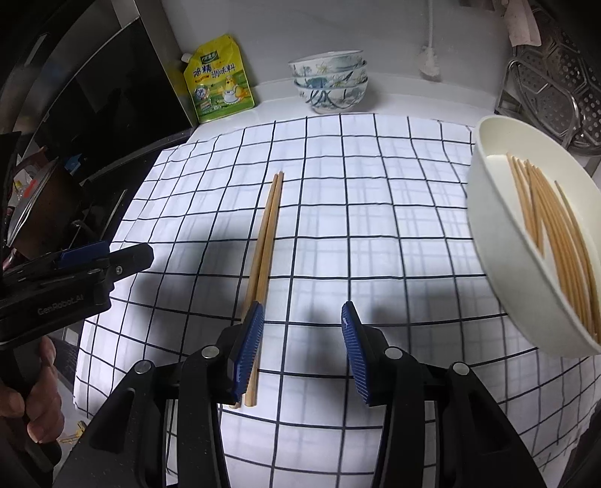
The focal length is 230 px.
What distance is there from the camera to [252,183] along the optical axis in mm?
262

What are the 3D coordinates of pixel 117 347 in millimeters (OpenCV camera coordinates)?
(-205, 101, 180)

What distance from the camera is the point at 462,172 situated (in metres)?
0.225

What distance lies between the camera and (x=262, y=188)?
10.00 inches

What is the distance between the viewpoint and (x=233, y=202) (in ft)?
0.822

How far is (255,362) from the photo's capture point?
161mm

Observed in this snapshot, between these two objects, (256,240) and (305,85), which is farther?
(305,85)

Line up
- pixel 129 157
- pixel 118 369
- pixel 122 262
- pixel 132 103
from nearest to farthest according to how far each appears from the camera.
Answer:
pixel 122 262 → pixel 118 369 → pixel 132 103 → pixel 129 157

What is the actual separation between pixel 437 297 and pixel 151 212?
0.353m

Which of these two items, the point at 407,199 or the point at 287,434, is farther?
the point at 407,199

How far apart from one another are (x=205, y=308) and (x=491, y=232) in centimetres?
24.9

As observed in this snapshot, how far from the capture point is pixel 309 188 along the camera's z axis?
24.1 centimetres

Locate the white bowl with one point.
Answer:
[499,240]

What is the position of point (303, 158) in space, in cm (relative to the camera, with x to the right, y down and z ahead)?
(0.2, -12.0, 26.8)

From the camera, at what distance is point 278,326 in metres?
0.174

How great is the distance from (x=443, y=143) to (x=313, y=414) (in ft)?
1.119

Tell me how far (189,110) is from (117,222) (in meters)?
0.263

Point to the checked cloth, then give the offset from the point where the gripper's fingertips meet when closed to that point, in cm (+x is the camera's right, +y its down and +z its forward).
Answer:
(375, 225), offset (6.7, -6.5, 7.6)

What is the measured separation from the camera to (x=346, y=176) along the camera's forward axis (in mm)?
242
